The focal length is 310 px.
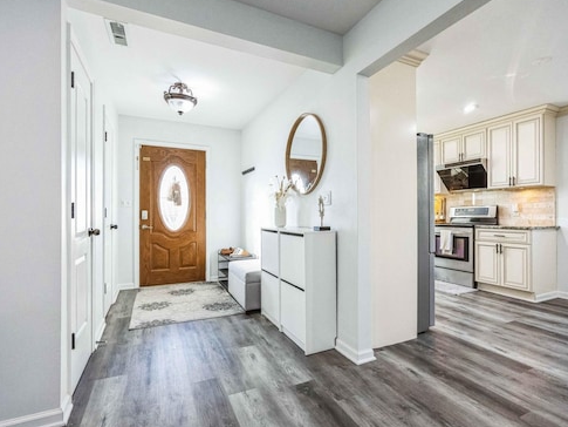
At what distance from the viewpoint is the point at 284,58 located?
94.7 inches

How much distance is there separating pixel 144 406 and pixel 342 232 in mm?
1773

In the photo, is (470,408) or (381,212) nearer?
(470,408)

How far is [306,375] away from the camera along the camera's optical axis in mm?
2132

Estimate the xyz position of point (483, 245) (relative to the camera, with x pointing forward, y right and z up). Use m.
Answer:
(4.40, 2.96, -0.48)

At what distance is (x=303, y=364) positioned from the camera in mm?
2304

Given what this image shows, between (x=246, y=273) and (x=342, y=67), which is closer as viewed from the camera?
(x=342, y=67)

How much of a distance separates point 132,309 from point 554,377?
13.2ft

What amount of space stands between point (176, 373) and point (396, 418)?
148 cm

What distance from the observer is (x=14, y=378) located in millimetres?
1590

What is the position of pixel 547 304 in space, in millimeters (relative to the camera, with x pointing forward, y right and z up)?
(3749, 3366, -1155)

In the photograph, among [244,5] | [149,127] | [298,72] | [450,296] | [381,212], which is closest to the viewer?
[244,5]

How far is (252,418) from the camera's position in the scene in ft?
5.58

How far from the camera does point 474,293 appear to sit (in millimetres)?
4259

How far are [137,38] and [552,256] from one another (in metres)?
5.55

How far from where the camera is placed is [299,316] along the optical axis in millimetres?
2591

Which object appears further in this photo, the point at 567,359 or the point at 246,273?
the point at 246,273

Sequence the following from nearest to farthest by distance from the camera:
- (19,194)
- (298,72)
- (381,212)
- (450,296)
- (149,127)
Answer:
(19,194)
(381,212)
(298,72)
(450,296)
(149,127)

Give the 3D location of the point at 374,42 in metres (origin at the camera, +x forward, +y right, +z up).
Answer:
(2.15, 0.65, 1.22)

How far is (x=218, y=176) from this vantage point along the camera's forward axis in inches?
211

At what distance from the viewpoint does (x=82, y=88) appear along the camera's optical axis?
7.46ft

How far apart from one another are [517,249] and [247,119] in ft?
14.1

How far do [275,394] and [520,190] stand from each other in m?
4.76
